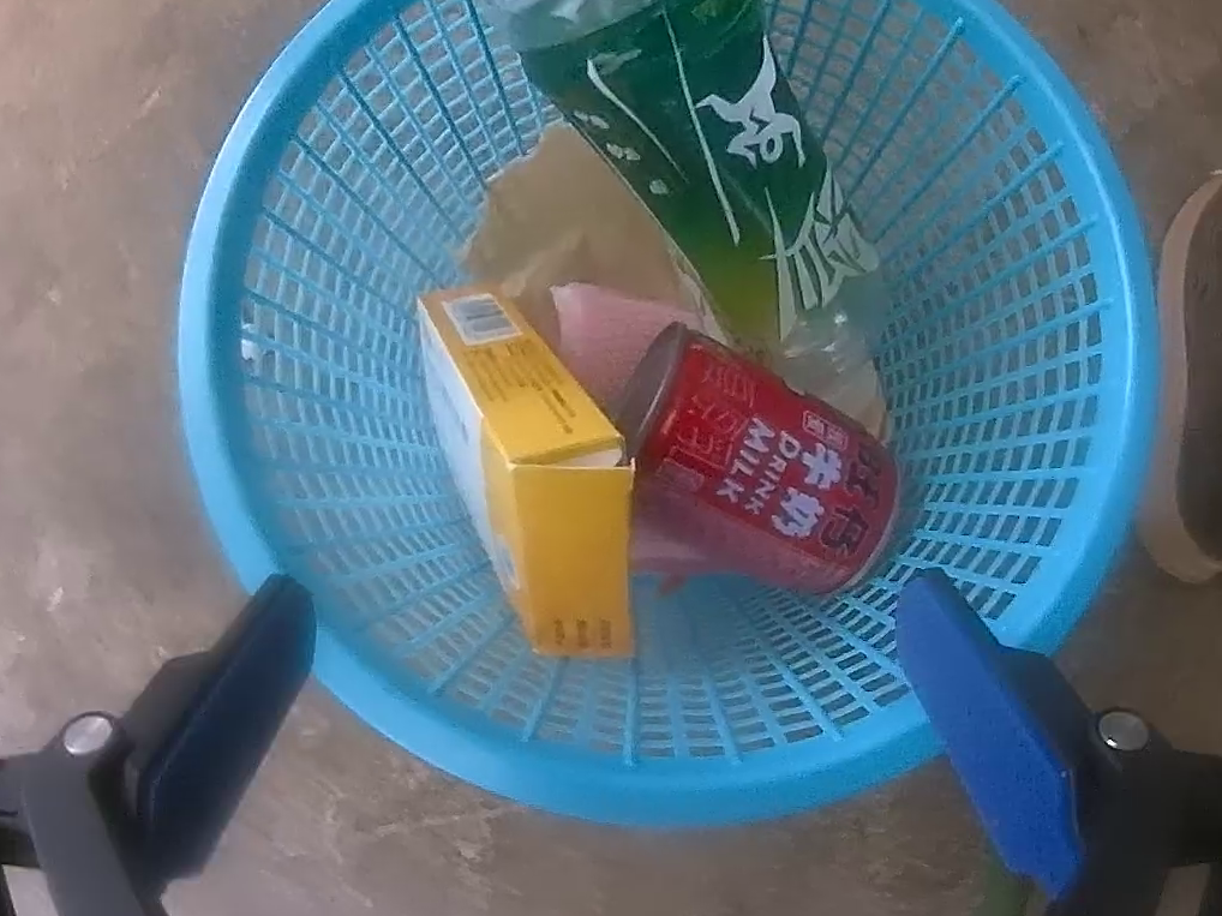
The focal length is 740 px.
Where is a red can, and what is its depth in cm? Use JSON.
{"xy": [754, 474], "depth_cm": 21.5}
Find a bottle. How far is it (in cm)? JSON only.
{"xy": [634, 3], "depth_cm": 15.3}
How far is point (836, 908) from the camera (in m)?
0.319
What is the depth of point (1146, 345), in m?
0.156
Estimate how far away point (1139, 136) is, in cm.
41.1
